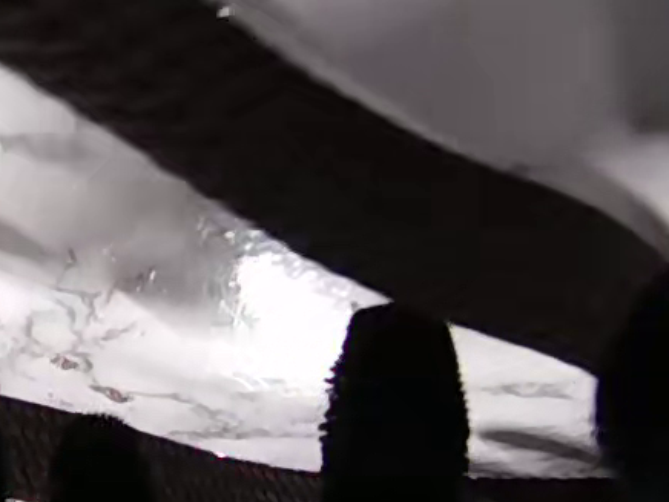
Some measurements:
Question: Need the closer of the spot at (74, 54) and the spot at (424, 241) to the camera.
Answer: spot at (74, 54)

Question: Please determine whether the spot at (430, 459) is closer to the camera than the spot at (39, 277).
Answer: Yes

Question: What is the distance between the camera and the spot at (72, 369)? [centimetres] Just the number.
Answer: 22.8

Question: By how much does the camera's distance to the spot at (286, 307) exceed its distance to the spot at (465, 191)? [centimetres] Just the number.
Answer: 5.2

Question: Length of the straight line joining the spot at (424, 241) and the spot at (39, 277)? [centimetres] Just the number.
Answer: 8.5

Question: The spot at (430, 459) to the spot at (465, 191), how far? [centimetres] Just the number.
Answer: 4.3

